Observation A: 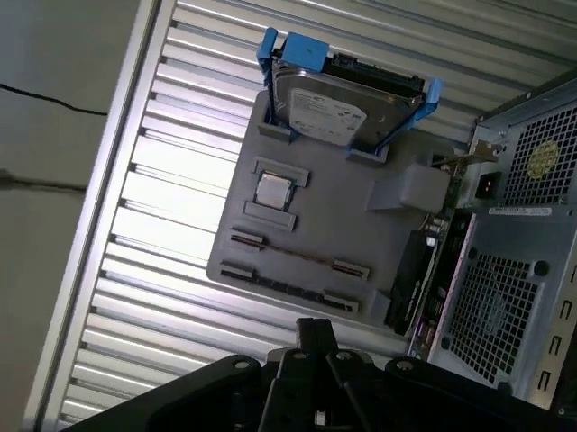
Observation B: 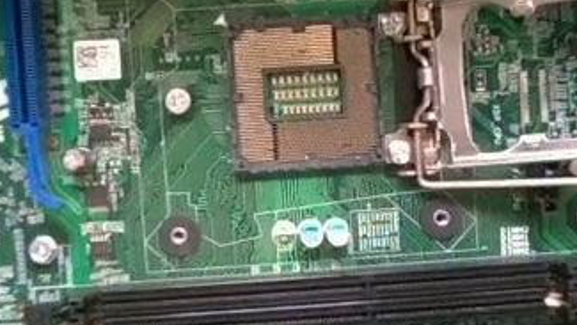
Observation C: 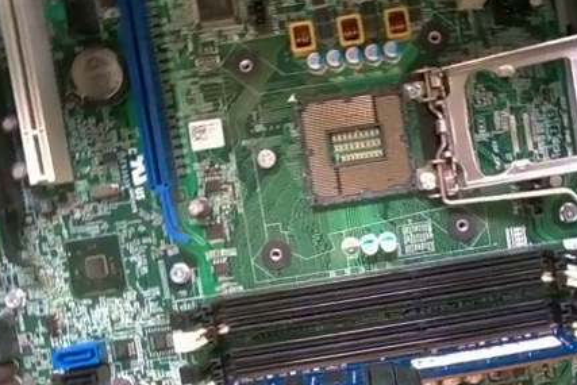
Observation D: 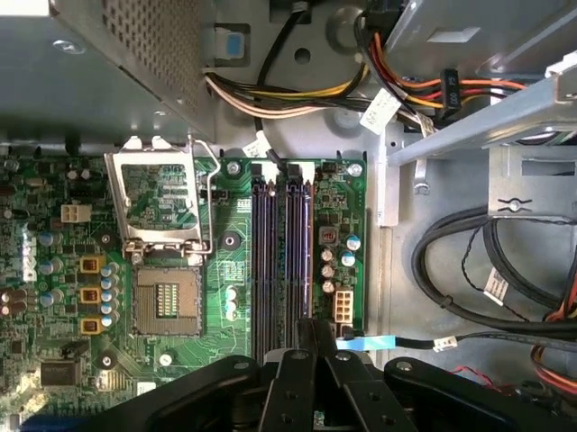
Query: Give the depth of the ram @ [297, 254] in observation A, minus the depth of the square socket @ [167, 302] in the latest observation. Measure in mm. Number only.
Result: 153
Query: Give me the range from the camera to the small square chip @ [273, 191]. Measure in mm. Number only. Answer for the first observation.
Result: 361
